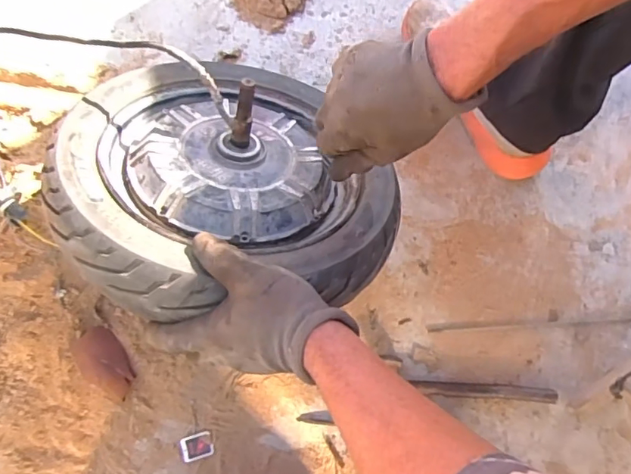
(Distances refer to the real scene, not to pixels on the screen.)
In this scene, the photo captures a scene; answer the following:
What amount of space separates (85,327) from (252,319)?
326 mm

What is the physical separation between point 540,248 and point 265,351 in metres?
0.434

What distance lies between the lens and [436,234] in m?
0.671

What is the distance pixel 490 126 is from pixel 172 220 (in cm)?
40.1

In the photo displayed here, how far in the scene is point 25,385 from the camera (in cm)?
59.5

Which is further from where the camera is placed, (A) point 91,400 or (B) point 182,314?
(A) point 91,400

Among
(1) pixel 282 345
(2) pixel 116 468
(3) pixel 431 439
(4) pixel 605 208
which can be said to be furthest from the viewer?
(4) pixel 605 208

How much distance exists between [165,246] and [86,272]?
71 millimetres

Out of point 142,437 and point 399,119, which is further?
point 142,437

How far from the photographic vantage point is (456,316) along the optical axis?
653mm

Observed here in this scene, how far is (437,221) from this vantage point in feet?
2.217

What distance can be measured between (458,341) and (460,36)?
0.405 metres

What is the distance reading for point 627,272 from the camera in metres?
0.663

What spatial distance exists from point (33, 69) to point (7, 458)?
499 mm

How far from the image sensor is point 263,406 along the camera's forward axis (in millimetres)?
626

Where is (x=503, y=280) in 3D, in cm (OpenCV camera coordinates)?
(24.5, 5.7, 66.0)

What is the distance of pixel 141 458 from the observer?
0.604 m

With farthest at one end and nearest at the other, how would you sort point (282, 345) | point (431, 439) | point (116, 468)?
point (116, 468) → point (282, 345) → point (431, 439)

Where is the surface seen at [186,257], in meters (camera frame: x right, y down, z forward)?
(-0.107, 0.017, 0.420)

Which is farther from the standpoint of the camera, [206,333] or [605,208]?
[605,208]

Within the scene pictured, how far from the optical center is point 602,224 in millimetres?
677

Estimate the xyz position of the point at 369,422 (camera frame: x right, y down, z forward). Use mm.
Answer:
(34, 116, 316)

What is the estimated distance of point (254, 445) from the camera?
61.1 cm
